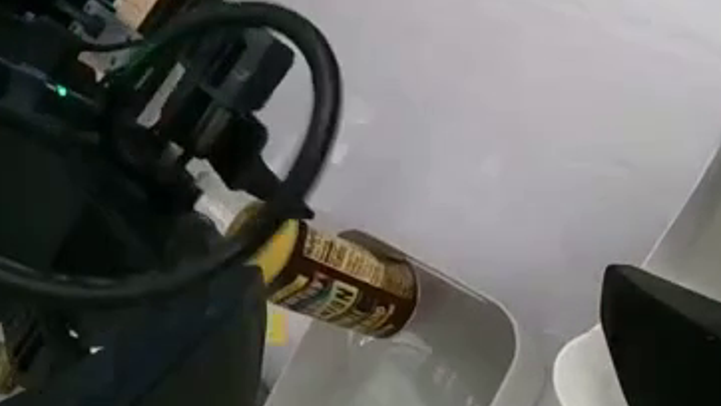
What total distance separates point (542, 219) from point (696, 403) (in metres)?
0.344

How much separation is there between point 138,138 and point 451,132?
0.901 ft

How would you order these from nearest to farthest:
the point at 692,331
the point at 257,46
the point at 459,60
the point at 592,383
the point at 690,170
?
the point at 692,331
the point at 257,46
the point at 592,383
the point at 690,170
the point at 459,60

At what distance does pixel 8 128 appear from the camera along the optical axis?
15.7 cm

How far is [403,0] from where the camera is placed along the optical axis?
0.545m

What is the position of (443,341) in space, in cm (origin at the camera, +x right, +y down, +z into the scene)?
(5.3, 8.9, 41.9)

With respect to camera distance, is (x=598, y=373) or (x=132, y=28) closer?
(x=598, y=373)

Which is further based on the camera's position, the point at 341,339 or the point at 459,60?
the point at 459,60

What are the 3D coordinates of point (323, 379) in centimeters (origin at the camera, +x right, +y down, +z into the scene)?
(-2.4, 11.7, 43.7)

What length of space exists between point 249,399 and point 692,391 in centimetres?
6.0

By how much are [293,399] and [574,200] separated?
0.220 metres

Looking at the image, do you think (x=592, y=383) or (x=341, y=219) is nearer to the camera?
(x=592, y=383)

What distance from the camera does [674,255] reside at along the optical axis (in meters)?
0.328

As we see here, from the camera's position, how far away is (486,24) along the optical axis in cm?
49.0

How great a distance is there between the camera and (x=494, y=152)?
44.9 centimetres

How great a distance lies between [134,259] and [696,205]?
26.9 cm

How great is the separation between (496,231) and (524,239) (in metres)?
0.020

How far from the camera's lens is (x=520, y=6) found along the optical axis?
0.479 m

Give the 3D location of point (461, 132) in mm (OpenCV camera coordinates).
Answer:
(73, -52, 470)

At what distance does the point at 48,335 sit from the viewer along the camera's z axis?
268 millimetres

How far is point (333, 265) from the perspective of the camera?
0.348 m

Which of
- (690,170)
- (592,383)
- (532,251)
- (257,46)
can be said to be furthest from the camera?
(532,251)

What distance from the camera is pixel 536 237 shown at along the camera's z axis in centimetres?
41.3
